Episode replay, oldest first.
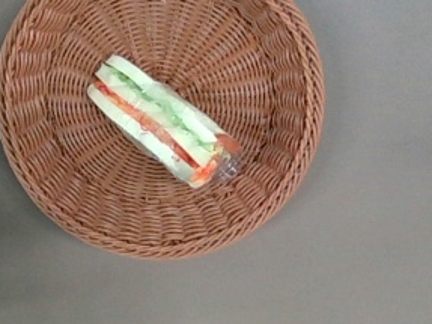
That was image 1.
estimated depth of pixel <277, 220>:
61.9 centimeters
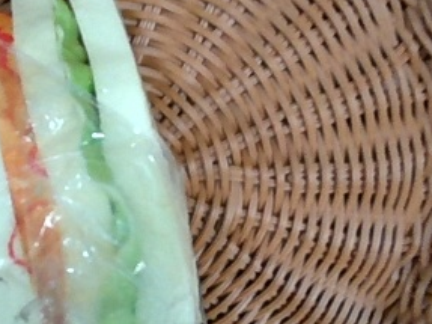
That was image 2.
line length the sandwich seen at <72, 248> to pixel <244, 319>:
10.4 centimeters
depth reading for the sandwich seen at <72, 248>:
12.1 centimeters
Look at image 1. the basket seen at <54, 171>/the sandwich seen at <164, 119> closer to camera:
The sandwich
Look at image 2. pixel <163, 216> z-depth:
13.0 centimeters
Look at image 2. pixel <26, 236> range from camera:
12.1 centimeters
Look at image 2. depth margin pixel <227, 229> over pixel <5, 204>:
7.7 centimeters
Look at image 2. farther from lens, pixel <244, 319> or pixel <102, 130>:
Pixel <244, 319>
